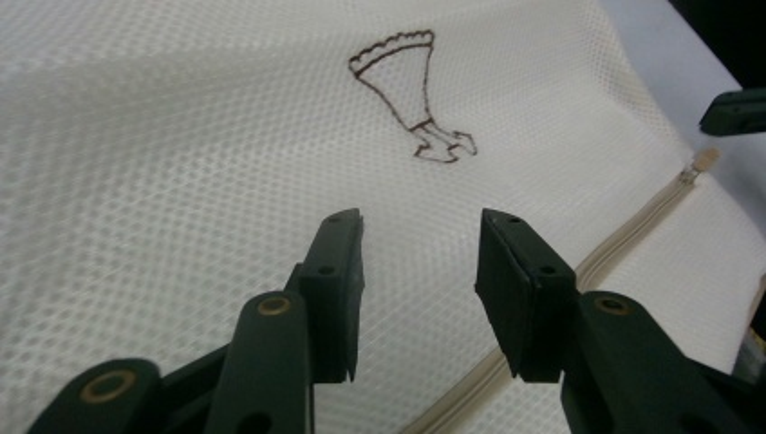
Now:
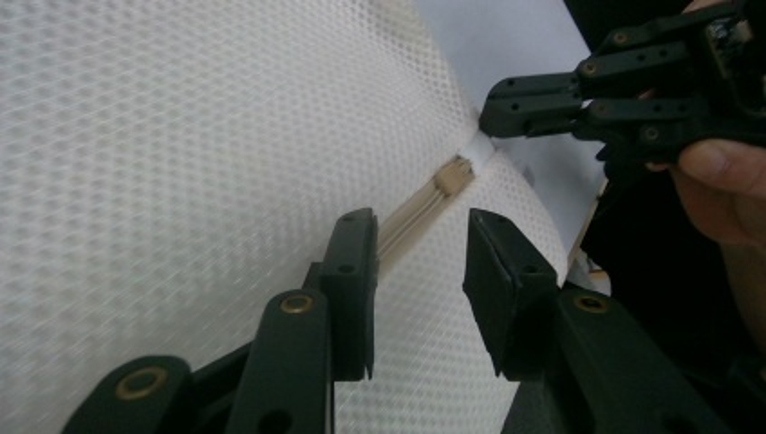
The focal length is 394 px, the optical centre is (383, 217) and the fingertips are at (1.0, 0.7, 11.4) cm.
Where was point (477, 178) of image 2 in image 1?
[694, 189]
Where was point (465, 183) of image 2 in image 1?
[683, 195]
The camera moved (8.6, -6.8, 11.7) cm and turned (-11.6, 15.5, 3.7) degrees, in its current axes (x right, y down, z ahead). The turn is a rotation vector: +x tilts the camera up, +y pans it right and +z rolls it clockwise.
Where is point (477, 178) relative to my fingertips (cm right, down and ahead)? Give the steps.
In image 1: (694, 189)
Lens distortion: small
With the camera's turn undone = (694, 189) rotated by (11.6, -15.5, -3.7) degrees = (552, 102)
Shift in y = 102 - 178 = -76 px
Pixels from centre = 102 - 217 = -115 px
Depth = (focal length × move down - pixels from centre × move ahead) / shift = (394 × (-6.8) - (-115) × 11.7) / (-76) = (-2679.2 - (-1345.5)) / (-76) = -1333.7 / (-76) = 17.5 cm
Right of the camera = (x - centre x) × depth / focal length = (477 - 383) × 17.5 / 394 = 4.2 cm
Down from the camera = (y - centre y) × depth / focal length = (178 - 217) × 17.5 / 394 = -1.7 cm
From the fingertips = (right, down, depth) - fingertips = (4.2, -1.7, 17.5) - (1.0, 0.7, 11.4) = (3.2, -2.4, 6.1) cm
Between the fingers? no
